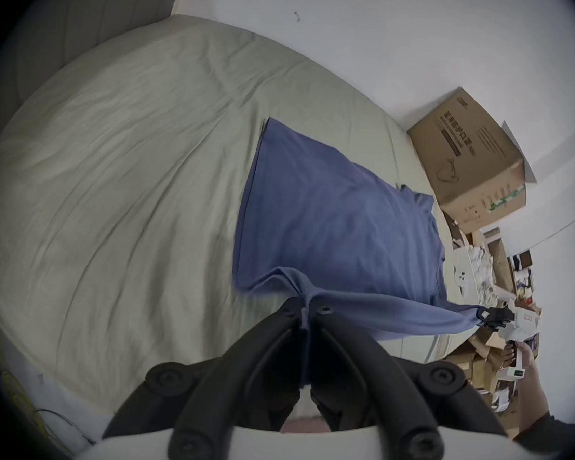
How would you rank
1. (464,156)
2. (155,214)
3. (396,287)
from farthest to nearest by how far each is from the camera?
1. (464,156)
2. (396,287)
3. (155,214)

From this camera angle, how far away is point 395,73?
67.9 cm

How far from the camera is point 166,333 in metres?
0.158

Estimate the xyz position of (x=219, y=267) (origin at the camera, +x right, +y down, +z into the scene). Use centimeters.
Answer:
(-7.7, 4.3, 21.1)

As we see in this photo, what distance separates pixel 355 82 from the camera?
777 mm

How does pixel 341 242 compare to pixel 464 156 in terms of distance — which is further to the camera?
pixel 464 156

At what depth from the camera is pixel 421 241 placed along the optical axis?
0.461 metres

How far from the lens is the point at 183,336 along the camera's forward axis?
16.5 cm

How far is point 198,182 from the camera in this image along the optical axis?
23.3 centimetres

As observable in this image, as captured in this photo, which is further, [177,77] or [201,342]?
[177,77]

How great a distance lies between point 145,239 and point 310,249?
0.702 feet

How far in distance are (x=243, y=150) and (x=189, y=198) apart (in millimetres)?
120

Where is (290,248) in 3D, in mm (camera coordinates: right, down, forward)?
(3, 24, 261)

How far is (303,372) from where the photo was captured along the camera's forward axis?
0.087 metres

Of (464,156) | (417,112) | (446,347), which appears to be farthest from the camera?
(417,112)

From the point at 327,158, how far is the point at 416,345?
0.460 m

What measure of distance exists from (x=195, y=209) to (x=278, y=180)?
133 mm

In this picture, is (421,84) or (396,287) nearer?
(396,287)

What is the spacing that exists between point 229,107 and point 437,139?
1.073m

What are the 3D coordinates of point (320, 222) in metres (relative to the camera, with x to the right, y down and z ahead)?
(0.051, -0.012, 0.303)

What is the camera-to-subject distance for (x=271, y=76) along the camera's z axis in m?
0.429

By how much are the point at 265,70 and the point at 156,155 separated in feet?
1.404

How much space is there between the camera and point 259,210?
0.260 meters
